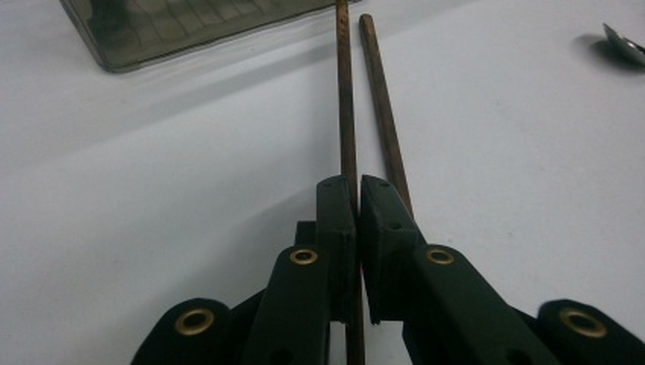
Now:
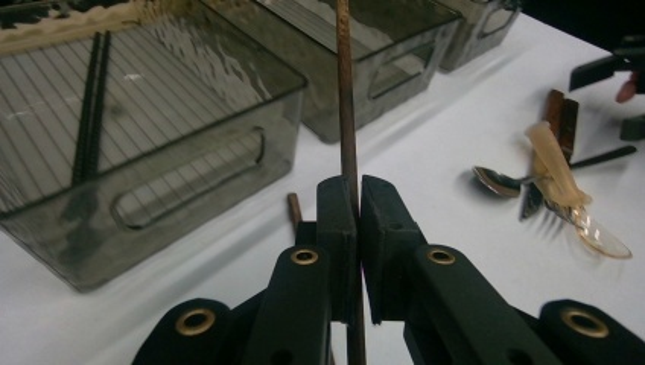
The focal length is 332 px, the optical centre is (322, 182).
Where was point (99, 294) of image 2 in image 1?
[128, 77]
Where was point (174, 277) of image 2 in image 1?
[216, 76]
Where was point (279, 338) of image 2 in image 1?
on the gripper
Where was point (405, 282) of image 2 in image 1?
on the gripper
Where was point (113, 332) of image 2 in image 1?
[140, 116]
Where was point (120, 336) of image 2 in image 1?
[149, 122]
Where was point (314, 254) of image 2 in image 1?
on the gripper
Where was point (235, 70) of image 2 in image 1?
out of view
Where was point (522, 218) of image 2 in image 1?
out of view
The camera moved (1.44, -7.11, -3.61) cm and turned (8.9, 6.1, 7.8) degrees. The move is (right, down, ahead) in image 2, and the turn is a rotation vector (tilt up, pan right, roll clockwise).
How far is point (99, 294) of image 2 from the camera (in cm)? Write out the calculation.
Same point in image 1: (128, 77)
Lens distortion: small
With the camera's turn undone = (128, 77) rotated by (-8.9, -6.1, -7.8) degrees = (75, 156)
Parallax in y = 156 - 294 = -138 px
Pixels from centre = 156 - 182 = -26 px
Depth = (focal length * move down - pixels from centre * move ahead) / parallax = (332 * (-7.11) - (-26) * (-3.61)) / (-138) = (-2360.52 - 93.86) / (-138) = -2454.38 / (-138) = 17.8 cm
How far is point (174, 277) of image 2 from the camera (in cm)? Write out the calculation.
Same point in image 1: (216, 76)
Lens distortion: small
With the camera's turn undone = (216, 76) rotated by (-8.9, -6.1, -7.8) degrees = (170, 145)
Parallax in y = 145 - 277 = -132 px
Pixels from centre = 145 - 182 = -37 px
Depth = (focal length * move down - pixels from centre * move ahead) / parallax = (332 * (-7.11) - (-37) * (-3.61)) / (-132) = (-2360.52 - 133.57) / (-132) = -2494.09 / (-132) = 18.9 cm
